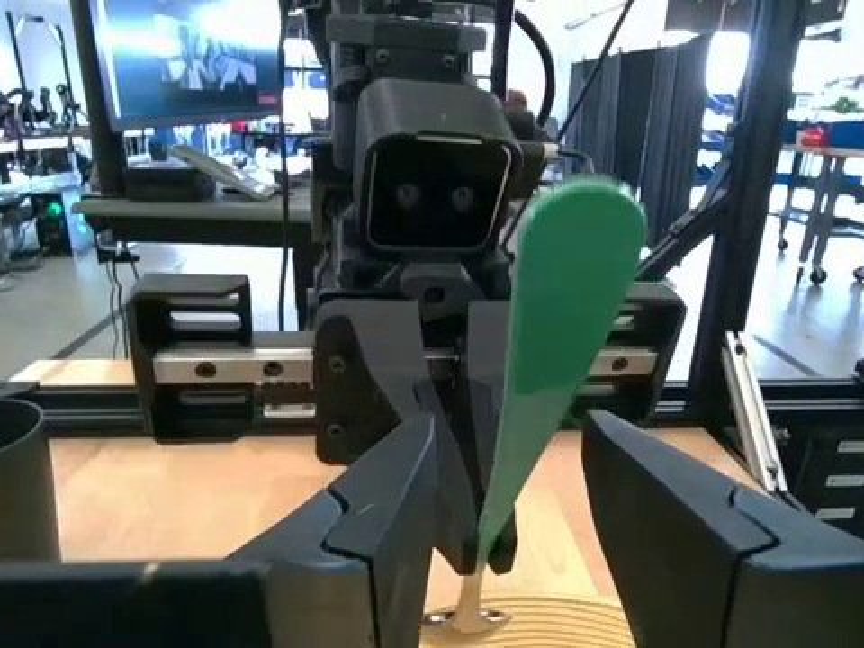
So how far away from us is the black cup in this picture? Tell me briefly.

Close to 29.8 cm.

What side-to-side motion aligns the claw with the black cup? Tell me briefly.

Estimate: 24.2 cm to the left.

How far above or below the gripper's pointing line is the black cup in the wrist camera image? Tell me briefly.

13.9 cm down in the wrist view.

